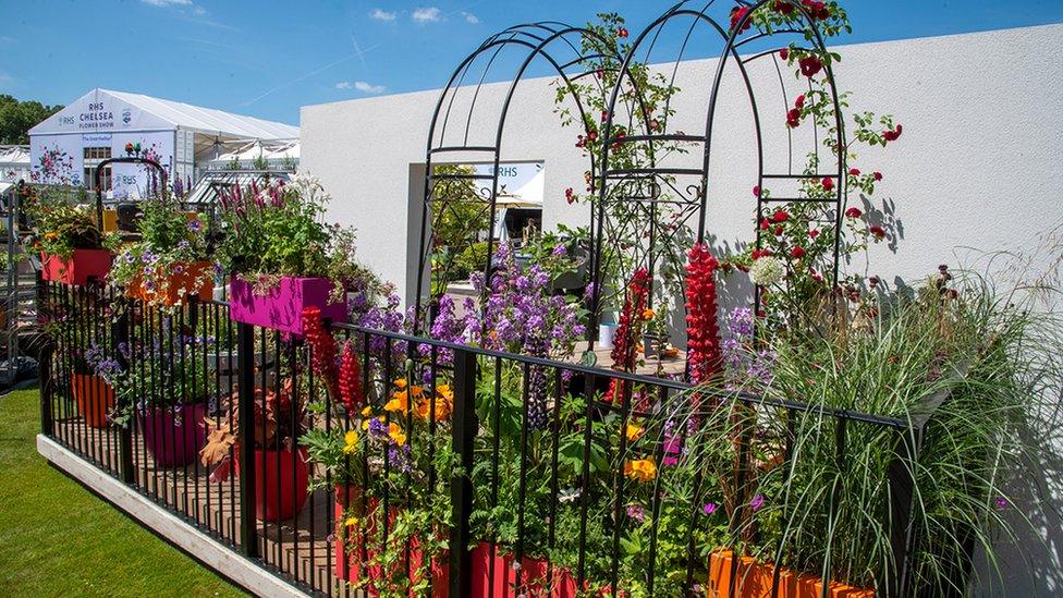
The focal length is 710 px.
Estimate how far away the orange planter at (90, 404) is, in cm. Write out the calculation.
Edges: (92, 374), (92, 427)
Physical span ≈ 35.0 cm
Span in pixels = 427 − 374 = 53 px
Distance from the camera = focal length × physical span ÷ span in pixels = 710 × 35.0 ÷ 53 = 468.9 cm
